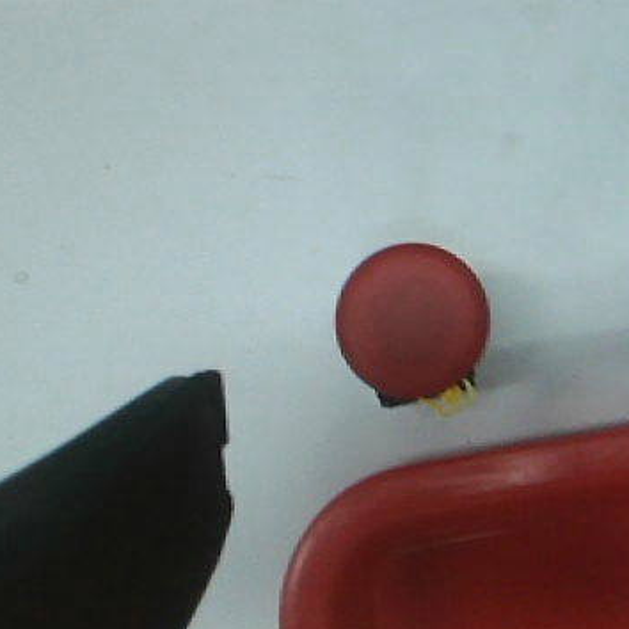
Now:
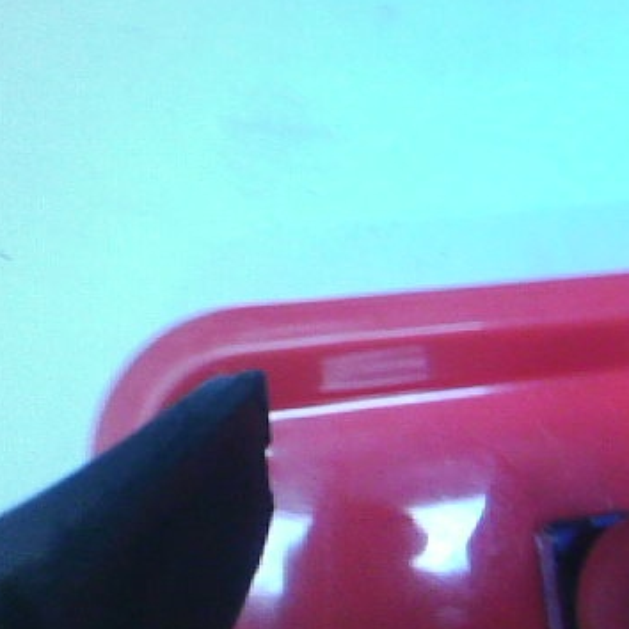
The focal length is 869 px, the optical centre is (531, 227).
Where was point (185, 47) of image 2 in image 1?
[317, 174]
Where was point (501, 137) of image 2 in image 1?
[618, 242]
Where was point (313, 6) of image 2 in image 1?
[432, 122]
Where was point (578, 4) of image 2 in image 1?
out of view
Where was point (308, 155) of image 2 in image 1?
hidden
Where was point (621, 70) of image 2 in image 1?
out of view
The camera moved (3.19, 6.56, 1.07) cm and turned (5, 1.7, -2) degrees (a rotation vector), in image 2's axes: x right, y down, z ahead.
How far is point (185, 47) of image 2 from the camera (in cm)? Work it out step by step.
Match in image 1: (317, 174)
Lens distortion: small
Without the rotation = (317, 174) rotated by (-5, -1.7, 2) degrees = (291, 242)
Disparity in y = 242 - 47 = 195 px
Pixels from centre = 242 - 227 = 15 px
Depth = (focal length × move down - pixels from centre × move ahead) / disparity = (869 × 6.56 - 15 × 1.07) / 195 = (5700.64 - 16.05) / 195 = 5684.59 / 195 = 29.2 cm
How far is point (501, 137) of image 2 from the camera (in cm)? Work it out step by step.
Match in image 1: (618, 242)
Lens distortion: small
Without the rotation = (618, 242) rotated by (-5, -1.7, 2) degrees = (591, 321)
Disparity in y = 321 - 137 = 184 px
Pixels from centre = 321 - 227 = 94 px
Depth = (focal length × move down - pixels from centre × move ahead) / disparity = (869 × 6.56 - 94 × 1.07) / 184 = (5700.64 - 100.58) / 184 = 5600.06 / 184 = 30.4 cm
